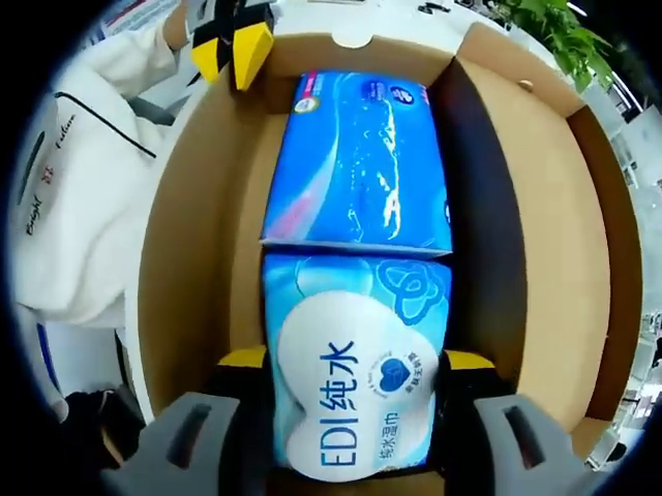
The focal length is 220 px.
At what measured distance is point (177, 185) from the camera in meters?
0.076

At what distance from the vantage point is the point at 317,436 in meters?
0.072

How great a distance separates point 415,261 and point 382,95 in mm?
112

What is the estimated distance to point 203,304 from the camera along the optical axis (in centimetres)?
10.7

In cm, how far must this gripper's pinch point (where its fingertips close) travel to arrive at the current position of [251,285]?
8.8

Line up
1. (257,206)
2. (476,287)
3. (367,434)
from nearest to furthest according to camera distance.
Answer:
(367,434) → (476,287) → (257,206)

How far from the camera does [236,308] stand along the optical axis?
139 mm

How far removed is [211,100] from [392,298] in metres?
0.145

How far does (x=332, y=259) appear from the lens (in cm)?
9.9

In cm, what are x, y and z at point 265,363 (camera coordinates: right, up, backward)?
(-3.8, -5.0, -8.4)

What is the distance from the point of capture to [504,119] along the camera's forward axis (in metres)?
0.085

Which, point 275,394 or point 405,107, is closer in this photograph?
point 275,394

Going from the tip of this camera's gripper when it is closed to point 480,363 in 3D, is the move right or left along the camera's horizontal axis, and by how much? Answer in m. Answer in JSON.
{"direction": "right", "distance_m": 0.049}

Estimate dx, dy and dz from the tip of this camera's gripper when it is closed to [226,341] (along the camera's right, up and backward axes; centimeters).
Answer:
(-10.2, -1.1, -0.5)

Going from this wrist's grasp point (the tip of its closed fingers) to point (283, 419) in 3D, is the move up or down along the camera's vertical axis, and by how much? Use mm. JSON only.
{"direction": "down", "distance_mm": 23}

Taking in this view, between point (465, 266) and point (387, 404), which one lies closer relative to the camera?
point (387, 404)

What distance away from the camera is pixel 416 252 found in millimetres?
102

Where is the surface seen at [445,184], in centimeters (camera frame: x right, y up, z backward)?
(5.4, 3.8, -11.0)

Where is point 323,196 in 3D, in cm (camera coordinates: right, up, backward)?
(-1.2, 2.7, -10.2)

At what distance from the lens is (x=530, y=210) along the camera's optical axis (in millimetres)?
74

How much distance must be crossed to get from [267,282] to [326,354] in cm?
4.2

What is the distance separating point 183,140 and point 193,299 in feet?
0.278

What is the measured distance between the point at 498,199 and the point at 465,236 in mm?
30

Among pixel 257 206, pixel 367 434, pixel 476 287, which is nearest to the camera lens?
pixel 367 434

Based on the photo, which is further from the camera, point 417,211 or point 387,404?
point 417,211

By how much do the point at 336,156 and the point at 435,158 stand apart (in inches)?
2.28

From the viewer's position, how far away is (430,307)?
0.097 m
